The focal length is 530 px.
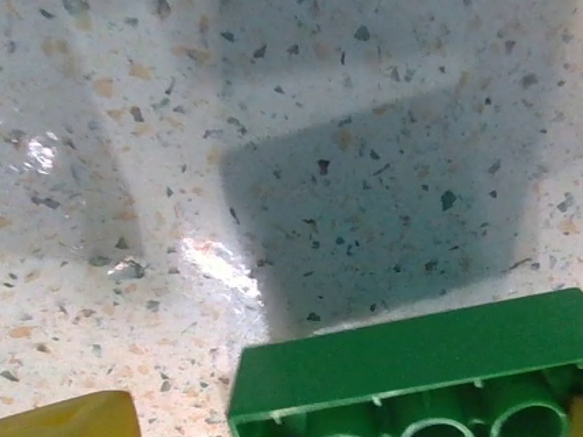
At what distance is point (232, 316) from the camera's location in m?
0.12

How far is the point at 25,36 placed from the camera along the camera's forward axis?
97 millimetres

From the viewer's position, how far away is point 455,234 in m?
0.11

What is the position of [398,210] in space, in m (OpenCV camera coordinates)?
(0.023, -0.002, 0.112)

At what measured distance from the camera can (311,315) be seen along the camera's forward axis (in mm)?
121

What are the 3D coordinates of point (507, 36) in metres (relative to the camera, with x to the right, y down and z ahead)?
(0.041, -0.035, 0.099)

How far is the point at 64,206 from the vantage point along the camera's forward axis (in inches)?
4.29

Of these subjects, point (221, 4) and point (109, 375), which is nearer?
point (221, 4)

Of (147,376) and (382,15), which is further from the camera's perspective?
(147,376)

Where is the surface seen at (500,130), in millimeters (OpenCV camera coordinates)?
(43, -18, 106)

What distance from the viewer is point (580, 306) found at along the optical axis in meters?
0.09

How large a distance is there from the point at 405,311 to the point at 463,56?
57 mm

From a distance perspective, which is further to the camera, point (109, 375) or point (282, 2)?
point (109, 375)

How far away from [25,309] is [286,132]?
68 millimetres

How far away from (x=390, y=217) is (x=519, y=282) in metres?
0.04

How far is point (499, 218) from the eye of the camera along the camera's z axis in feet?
0.37

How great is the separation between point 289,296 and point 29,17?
0.07 metres

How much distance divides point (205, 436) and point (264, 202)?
6.4cm

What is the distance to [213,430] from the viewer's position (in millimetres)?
133

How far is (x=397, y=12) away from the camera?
0.316ft
